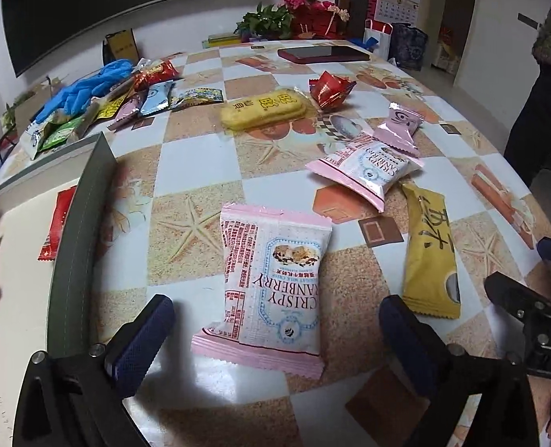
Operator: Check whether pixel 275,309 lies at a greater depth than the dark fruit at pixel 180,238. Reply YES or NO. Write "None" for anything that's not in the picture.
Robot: None
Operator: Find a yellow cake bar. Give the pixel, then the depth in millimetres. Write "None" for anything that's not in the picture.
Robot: 264,111, 192 mm
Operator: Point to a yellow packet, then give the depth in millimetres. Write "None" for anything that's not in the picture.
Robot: 431,254, 113 mm
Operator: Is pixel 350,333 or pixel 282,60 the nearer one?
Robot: Between pixel 350,333 and pixel 282,60, the one that comes first in depth is pixel 350,333.
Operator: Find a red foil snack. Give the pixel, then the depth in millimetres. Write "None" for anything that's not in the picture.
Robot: 330,88, 202 mm
